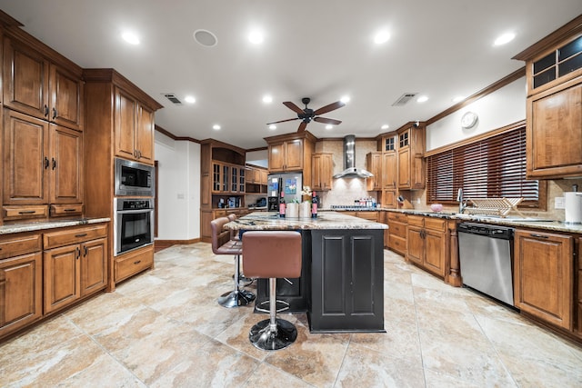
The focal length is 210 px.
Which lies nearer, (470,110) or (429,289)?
(429,289)

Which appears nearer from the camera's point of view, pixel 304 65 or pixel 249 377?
pixel 249 377

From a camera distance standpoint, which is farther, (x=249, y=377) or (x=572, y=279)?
(x=572, y=279)

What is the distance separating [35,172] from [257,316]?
8.81 feet

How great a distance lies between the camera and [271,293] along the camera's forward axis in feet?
5.38

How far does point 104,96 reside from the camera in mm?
2596

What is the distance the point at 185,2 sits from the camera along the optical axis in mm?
1675

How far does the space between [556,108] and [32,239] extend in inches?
196

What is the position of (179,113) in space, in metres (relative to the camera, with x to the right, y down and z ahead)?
(-2.08, -1.51, 3.86)

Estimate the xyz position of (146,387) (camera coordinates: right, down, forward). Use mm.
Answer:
(-874, 1174, 1255)

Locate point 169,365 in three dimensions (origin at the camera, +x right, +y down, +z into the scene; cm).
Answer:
(-84, 118, 142)

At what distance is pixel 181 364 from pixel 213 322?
1.70 ft

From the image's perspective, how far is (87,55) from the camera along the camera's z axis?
2.30m

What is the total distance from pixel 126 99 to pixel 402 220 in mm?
4924

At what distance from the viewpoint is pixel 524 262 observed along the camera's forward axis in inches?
78.8

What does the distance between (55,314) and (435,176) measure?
18.7 ft

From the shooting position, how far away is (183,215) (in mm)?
5258

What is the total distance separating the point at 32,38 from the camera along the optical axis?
6.65ft

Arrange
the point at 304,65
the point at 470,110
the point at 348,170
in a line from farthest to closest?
the point at 348,170
the point at 470,110
the point at 304,65

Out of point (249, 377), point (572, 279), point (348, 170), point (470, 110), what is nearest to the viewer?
point (249, 377)

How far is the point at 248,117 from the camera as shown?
4.08 meters

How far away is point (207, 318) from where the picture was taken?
6.58ft

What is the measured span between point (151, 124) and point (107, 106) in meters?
0.75
